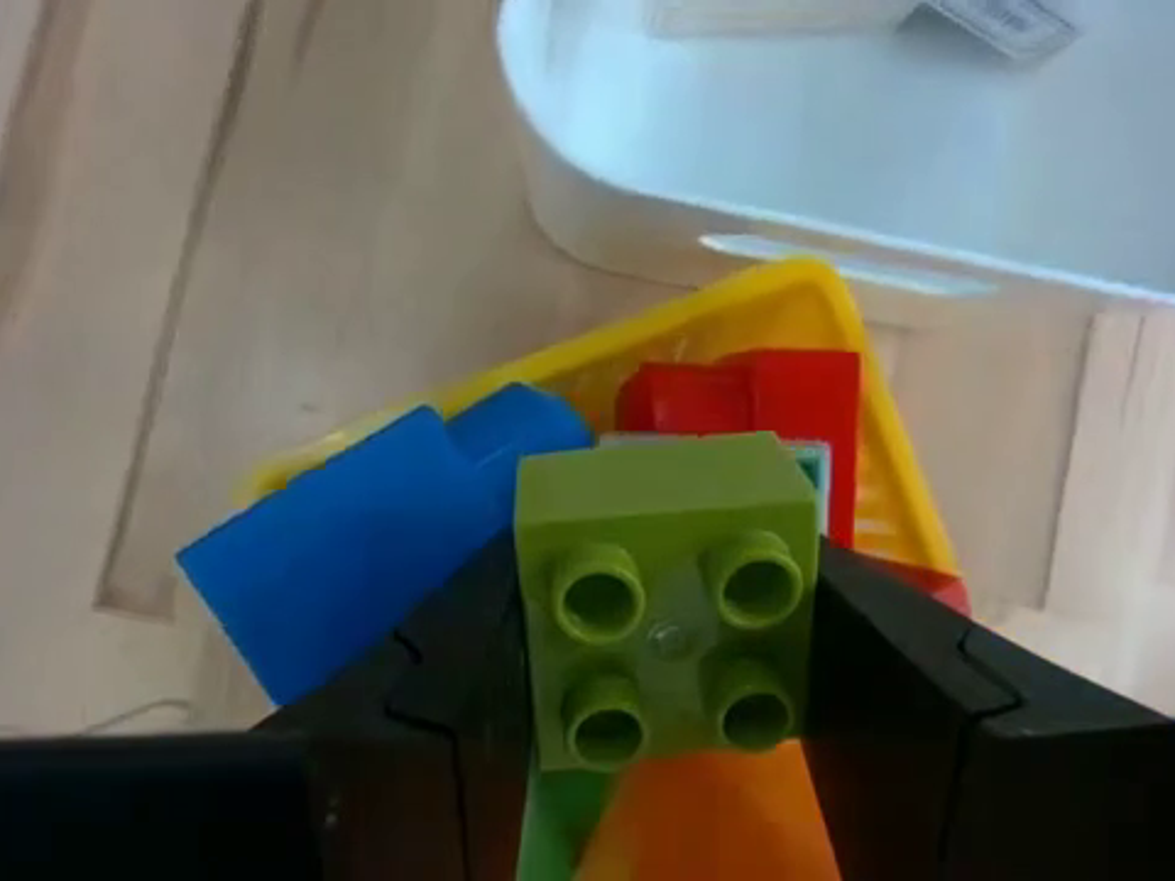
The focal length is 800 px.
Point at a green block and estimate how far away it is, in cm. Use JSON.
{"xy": [662, 527], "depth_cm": 8.2}
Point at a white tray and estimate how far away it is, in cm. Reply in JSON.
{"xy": [1107, 172], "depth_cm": 17.4}
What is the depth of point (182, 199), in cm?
18.4
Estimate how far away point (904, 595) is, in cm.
8.2
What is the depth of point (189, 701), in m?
0.183
